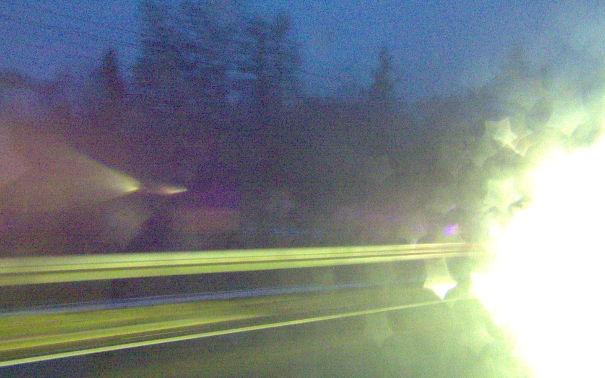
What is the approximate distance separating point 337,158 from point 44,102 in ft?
103

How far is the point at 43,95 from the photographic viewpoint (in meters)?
41.8

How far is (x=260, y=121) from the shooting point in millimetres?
45444

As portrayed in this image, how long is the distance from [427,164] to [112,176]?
29773 mm

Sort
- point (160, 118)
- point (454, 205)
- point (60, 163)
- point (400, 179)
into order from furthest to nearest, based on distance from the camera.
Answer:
point (400, 179) > point (60, 163) > point (454, 205) > point (160, 118)

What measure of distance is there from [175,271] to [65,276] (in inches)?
49.2

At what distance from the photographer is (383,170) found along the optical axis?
41948 mm

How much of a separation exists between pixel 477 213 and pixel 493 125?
17065 mm

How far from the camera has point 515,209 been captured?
1678 inches

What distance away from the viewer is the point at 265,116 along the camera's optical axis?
150 ft

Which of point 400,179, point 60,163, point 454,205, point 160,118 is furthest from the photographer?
point 400,179

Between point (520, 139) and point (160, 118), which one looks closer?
point (160, 118)

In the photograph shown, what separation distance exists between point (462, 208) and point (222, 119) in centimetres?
2477

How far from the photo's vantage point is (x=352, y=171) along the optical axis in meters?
42.9

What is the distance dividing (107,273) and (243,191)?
3457 cm

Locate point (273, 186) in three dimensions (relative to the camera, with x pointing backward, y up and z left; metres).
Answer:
(-44.18, 0.24, 3.01)

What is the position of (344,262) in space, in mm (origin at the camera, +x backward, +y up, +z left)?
(-6862, -1178, -712)

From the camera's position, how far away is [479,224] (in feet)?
117

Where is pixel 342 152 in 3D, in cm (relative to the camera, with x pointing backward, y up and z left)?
(-4563, 383, -449)

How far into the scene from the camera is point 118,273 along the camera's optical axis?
206 inches

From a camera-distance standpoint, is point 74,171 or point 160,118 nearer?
point 160,118

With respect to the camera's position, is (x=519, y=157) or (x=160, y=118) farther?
(x=519, y=157)

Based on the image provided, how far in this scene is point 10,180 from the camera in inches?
1591
